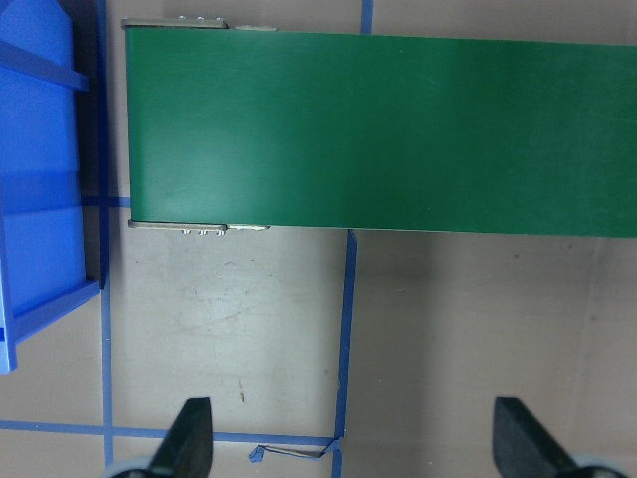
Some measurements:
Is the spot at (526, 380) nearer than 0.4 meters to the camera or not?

No

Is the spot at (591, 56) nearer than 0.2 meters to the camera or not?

No

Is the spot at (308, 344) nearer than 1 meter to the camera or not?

Yes

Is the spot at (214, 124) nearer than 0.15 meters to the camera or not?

No

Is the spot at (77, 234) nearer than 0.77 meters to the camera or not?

Yes

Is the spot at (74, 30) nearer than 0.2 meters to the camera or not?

No

